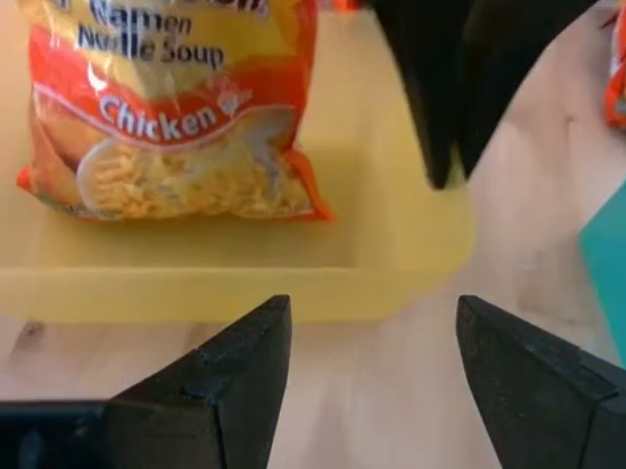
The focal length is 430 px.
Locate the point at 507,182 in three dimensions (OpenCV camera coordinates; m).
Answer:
(0.118, -0.032, 0.255)

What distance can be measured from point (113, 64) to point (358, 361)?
15.2 cm

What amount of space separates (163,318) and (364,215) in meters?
0.111

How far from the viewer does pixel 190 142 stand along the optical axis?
17.1 cm

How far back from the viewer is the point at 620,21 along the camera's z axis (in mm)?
300

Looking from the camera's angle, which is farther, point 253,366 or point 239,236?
point 239,236

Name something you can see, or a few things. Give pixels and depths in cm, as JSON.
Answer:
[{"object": "orange Chicken noodle packet", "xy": [167, 115], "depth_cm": 16.3}, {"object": "yellow tray", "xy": [372, 195], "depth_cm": 23.6}]

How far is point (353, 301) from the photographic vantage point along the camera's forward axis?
0.595 ft

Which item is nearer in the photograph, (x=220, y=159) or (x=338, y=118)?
(x=220, y=159)

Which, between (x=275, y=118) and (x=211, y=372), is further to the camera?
(x=275, y=118)

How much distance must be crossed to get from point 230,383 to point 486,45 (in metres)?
0.123

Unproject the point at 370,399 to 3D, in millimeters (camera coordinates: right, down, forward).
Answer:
(25, 72, 185)

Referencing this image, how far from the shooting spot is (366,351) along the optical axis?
195 millimetres

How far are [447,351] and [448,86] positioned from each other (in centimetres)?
12.3

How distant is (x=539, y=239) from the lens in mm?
238

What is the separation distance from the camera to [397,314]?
20.5 centimetres

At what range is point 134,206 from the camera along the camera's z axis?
0.183 m

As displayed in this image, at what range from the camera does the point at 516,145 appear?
0.271 metres
